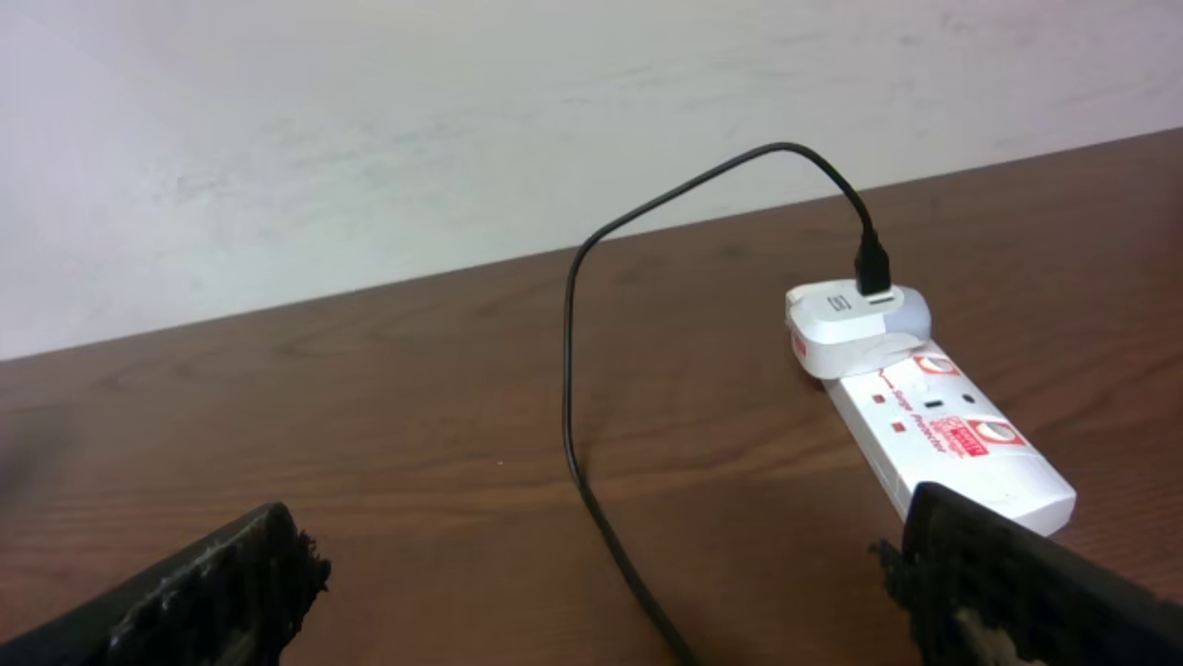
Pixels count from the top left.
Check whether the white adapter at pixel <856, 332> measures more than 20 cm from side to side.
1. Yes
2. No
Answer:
2. No
